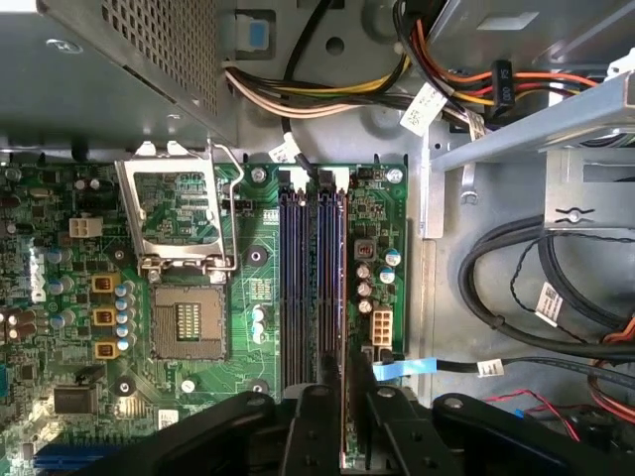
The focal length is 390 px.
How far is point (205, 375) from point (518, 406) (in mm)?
183

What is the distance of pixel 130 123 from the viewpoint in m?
0.153

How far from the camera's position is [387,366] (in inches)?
7.70

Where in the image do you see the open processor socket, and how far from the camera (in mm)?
(185, 263), 208 mm

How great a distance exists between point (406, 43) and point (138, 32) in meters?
0.102

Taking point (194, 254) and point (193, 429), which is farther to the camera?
point (194, 254)

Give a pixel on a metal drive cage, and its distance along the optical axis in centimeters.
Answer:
(516, 139), 11.6 centimeters

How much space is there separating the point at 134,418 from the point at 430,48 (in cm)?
24.6

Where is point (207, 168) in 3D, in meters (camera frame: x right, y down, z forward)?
(-0.052, -0.035, 0.185)

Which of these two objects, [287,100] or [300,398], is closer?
[300,398]

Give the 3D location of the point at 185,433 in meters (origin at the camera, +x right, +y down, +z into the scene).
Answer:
(-0.030, 0.043, 0.088)

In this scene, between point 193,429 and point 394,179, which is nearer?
point 193,429

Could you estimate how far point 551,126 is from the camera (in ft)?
0.322

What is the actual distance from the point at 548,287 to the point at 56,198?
0.279 meters

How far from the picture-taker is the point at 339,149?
218mm

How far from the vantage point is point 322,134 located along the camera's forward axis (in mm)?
217

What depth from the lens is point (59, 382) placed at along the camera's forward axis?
220 millimetres

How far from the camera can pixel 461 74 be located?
7.72 inches

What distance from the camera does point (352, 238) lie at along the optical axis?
0.668ft

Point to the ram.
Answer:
[344,382]
